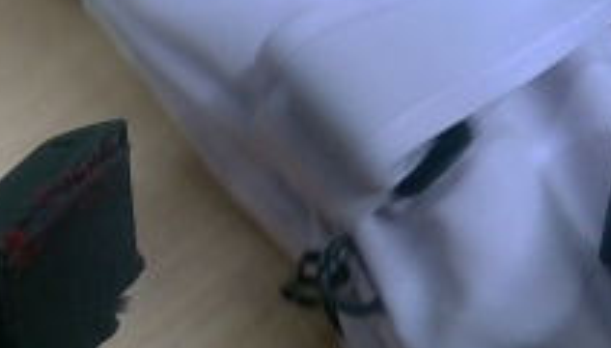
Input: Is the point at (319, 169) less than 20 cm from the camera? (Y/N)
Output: Y
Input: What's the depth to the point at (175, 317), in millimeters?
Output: It's 137 mm away.
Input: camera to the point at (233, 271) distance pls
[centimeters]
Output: Roughly 14.3 cm.
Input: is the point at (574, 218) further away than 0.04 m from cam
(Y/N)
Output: Y
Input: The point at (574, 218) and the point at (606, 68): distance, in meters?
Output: I'd say 0.026 m.
